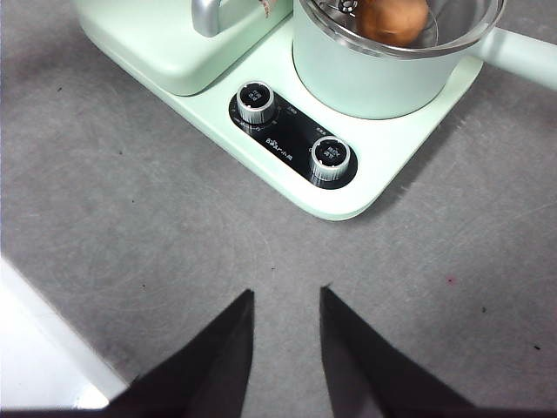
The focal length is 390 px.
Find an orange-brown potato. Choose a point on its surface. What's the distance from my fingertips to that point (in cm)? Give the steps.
Where the fingertips would meet: pixel (288, 302), depth ≈ 12.3 cm
Orange-brown potato: pixel (392, 22), depth ≈ 31.1 cm
Forward = object depth − fingertip depth = 31.1 − 12.3 = 18.8 cm
Right of the fingertips ≈ 8.3 cm
Down from the fingertips ≈ -17.6 cm
Straight-line distance = √(forward² + right² + down²) = √(18.8² + 8.3² + (-17.6)²) = 27.1 cm
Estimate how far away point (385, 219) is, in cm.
38.6
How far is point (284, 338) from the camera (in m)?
0.343
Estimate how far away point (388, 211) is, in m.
0.389
